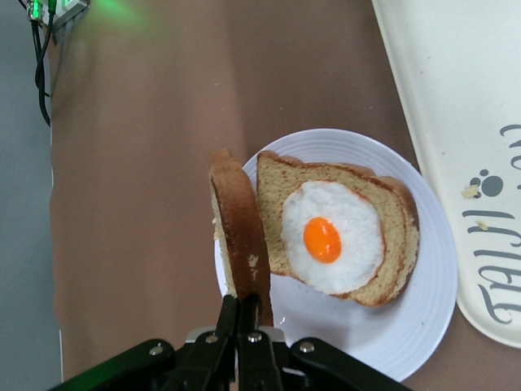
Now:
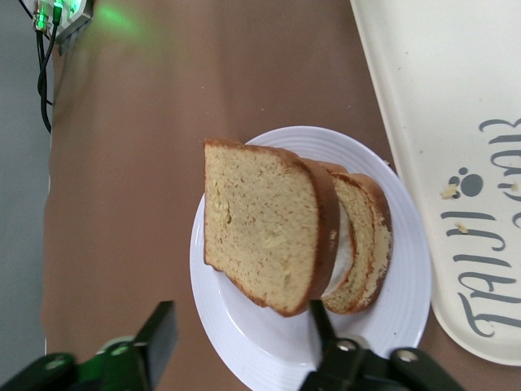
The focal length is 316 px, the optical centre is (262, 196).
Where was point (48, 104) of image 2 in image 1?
[46, 96]
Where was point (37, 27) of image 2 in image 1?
[32, 16]
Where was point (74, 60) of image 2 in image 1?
[71, 50]
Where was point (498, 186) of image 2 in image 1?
[517, 187]
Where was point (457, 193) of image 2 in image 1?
[478, 193]
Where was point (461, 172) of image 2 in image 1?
[482, 173]
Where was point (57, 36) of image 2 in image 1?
[53, 25]
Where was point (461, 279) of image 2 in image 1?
[481, 272]
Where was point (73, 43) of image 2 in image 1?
[69, 32]
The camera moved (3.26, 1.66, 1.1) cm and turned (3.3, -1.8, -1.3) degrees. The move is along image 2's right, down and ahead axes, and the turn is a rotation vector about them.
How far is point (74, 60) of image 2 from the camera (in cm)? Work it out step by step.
Match in image 1: (71, 50)
Lens distortion: small
With the camera's turn undone = (71, 50) rotated by (-3.3, 1.8, 1.3) degrees = (92, 70)
Disparity in x = 92 - 74 = 18 px
Pixels from centre = 92 - 262 = -170 px
Depth = (focal length * move right - pixels from centre * move ahead) / disparity = (316 * 3.26 - (-170) * 1.1) / 18 = (1030.16 - (-187)) / 18 = 1217.16 / 18 = 67.6 cm
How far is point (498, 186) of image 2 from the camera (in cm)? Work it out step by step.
Match in image 1: (517, 187)
Lens distortion: small
With the camera's turn undone = (517, 187) rotated by (-3.3, 1.8, 1.3) degrees = (534, 211)
Disparity in x = 534 - 498 = 36 px
Pixels from centre = 534 - 262 = 272 px
Depth = (focal length * move right - pixels from centre * move ahead) / disparity = (316 * 3.26 - 272 * 1.1) / 36 = (1030.16 - 299.2) / 36 = 730.96 / 36 = 20.3 cm
